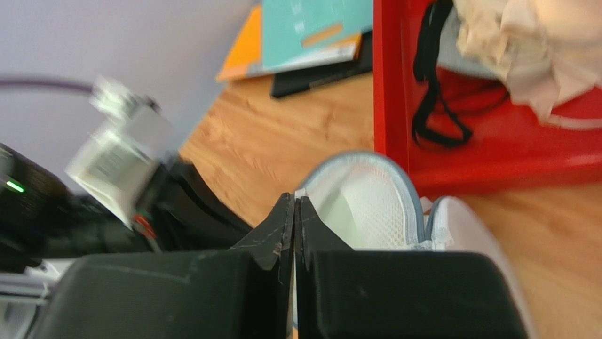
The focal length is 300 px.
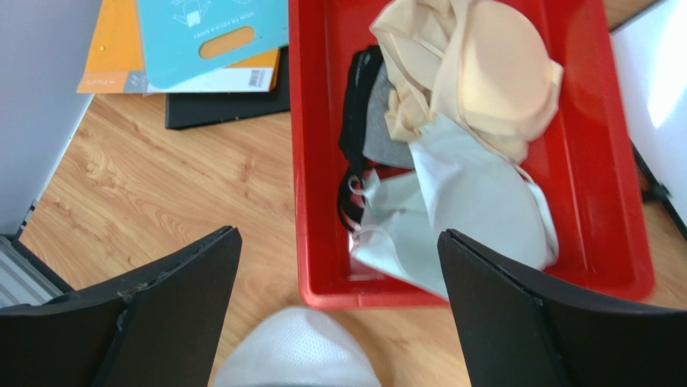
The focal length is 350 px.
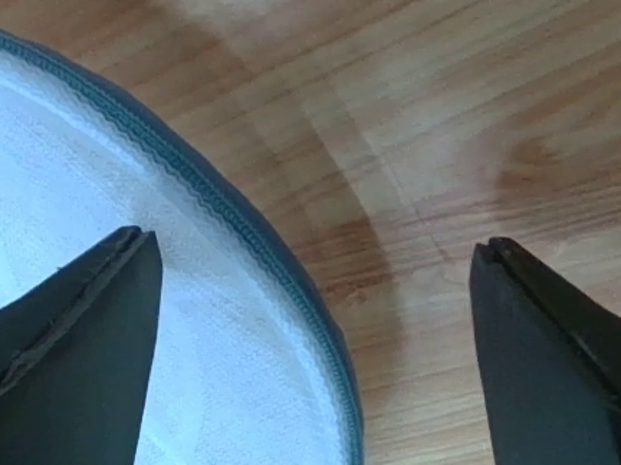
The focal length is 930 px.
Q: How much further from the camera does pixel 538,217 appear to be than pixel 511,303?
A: 4.0 cm.
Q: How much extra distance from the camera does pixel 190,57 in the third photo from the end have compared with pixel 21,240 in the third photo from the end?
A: 48.6 cm.
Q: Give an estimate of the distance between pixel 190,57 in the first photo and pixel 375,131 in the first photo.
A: 52.6 cm.
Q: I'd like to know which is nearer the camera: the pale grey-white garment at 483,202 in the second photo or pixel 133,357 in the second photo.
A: Pixel 133,357 in the second photo.
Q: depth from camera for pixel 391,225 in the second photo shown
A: 34.4 cm.
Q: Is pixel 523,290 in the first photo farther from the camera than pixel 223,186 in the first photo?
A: No.
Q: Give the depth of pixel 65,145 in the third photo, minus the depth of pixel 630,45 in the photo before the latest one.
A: -16.0 cm.
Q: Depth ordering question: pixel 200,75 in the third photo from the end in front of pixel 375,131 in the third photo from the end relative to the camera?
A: No.
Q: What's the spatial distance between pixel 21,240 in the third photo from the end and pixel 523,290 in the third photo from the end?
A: 41.0 cm.
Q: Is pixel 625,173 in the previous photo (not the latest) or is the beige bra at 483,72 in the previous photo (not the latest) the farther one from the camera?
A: The beige bra at 483,72 in the previous photo (not the latest).
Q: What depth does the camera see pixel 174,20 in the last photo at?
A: 15.2 cm.
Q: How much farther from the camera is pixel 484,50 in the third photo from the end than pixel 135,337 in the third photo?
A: 20.2 cm.
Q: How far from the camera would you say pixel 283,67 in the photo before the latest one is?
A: 45.9 cm.
